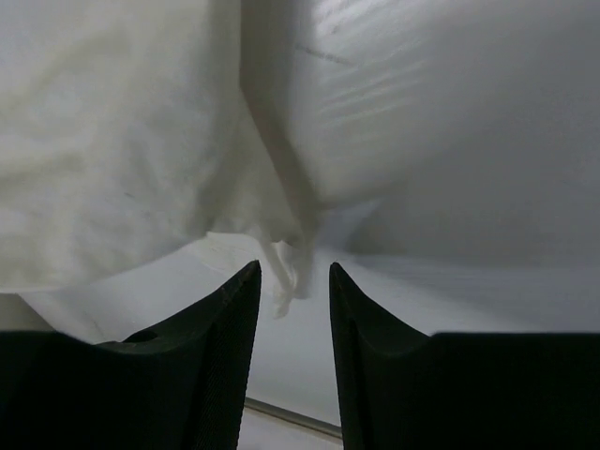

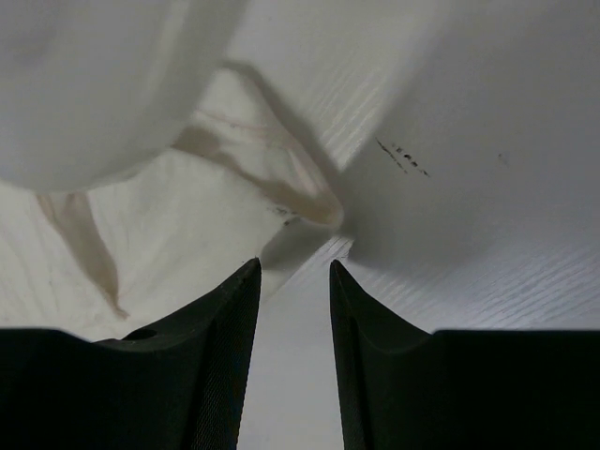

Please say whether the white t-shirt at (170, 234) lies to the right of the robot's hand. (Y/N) N
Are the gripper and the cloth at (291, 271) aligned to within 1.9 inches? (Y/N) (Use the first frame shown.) Y
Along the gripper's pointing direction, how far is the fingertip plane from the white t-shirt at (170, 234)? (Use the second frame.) Along the tool axis, the white t-shirt at (170, 234) sits beyond the tool tip by 1.4 inches.
